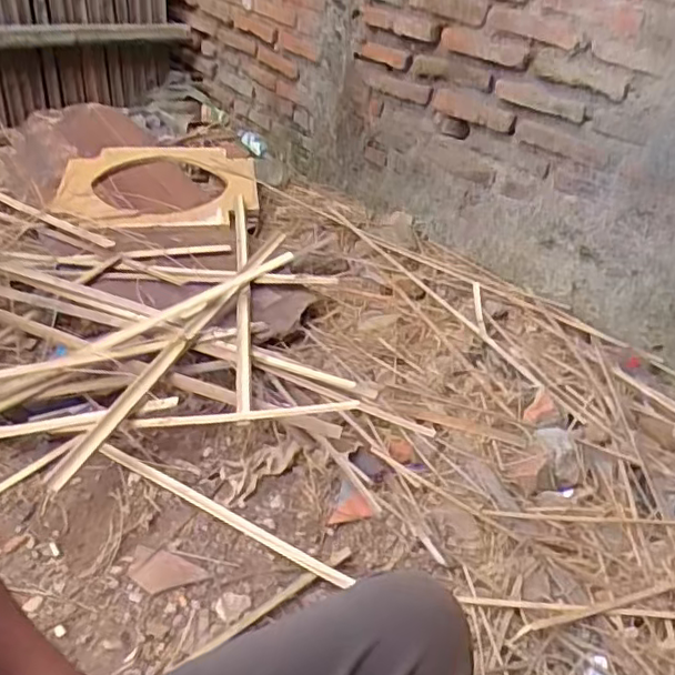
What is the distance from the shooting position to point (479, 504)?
3.628 feet

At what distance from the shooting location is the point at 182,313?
1338 mm

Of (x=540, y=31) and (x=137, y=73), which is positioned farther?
(x=137, y=73)

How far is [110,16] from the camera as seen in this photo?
2.179m

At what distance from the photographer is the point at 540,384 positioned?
1323mm

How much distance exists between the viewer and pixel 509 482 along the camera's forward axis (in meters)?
1.137

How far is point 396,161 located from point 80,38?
1.170 meters

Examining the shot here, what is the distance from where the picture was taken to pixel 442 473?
3.789ft

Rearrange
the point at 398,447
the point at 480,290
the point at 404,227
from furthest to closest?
the point at 404,227, the point at 480,290, the point at 398,447

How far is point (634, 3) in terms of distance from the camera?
1.220 meters

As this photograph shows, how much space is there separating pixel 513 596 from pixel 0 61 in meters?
2.030

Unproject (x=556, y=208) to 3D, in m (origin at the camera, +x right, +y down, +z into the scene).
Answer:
(0.493, -0.291, 1.518)

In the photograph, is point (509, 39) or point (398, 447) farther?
point (509, 39)

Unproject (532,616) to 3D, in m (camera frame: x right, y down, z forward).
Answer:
(0.282, 0.404, 0.978)

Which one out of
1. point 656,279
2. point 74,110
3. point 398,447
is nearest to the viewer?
point 398,447

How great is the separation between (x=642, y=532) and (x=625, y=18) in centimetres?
91.8

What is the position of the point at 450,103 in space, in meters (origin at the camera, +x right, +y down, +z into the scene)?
(0.274, -0.569, 1.645)

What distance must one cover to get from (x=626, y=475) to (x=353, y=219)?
910mm

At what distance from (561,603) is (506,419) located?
34.8 centimetres

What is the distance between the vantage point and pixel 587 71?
1.360 meters

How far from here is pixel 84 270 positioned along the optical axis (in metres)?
1.453

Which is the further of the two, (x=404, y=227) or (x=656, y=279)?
(x=404, y=227)

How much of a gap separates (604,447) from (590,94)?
715mm
